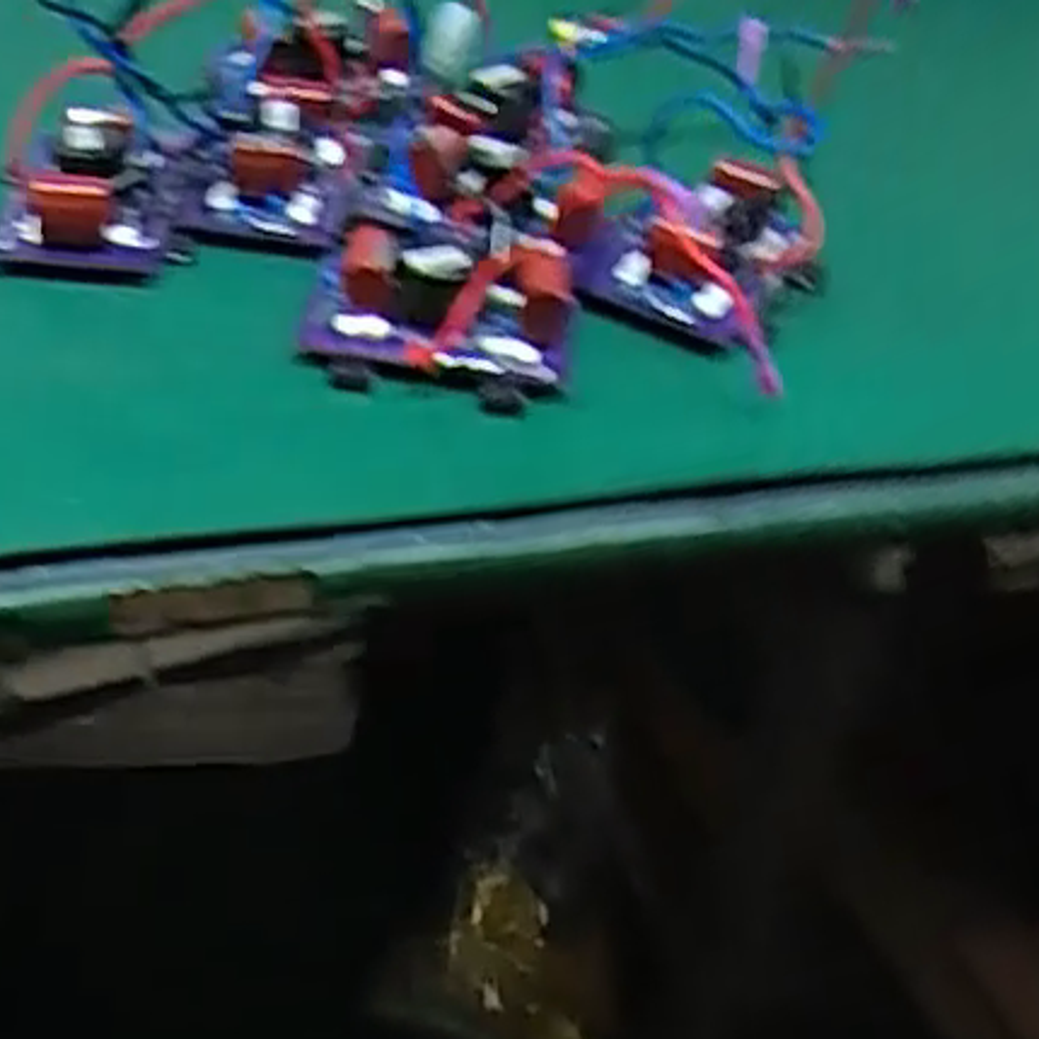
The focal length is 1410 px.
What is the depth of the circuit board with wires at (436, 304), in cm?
51.2
